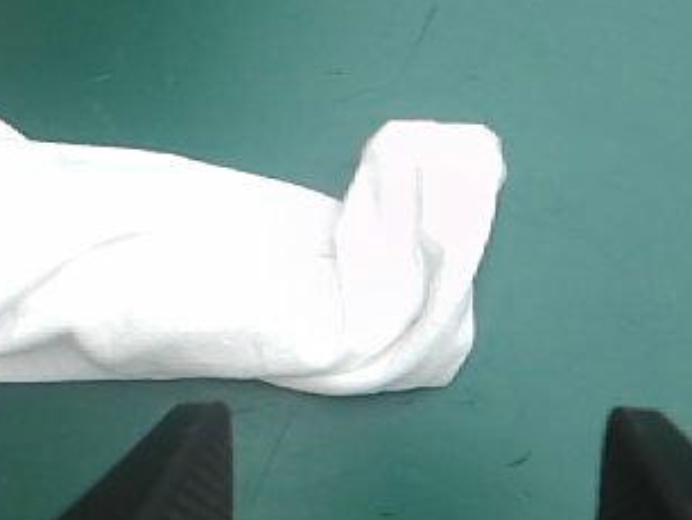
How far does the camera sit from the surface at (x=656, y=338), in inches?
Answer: 13.9 in.
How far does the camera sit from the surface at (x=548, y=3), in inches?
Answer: 14.7 in.
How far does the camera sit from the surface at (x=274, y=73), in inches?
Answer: 14.7 in.
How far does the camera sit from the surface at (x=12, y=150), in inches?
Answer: 14.5 in.
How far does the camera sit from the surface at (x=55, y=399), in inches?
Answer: 14.3 in.
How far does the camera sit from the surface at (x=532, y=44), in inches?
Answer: 14.6 in.
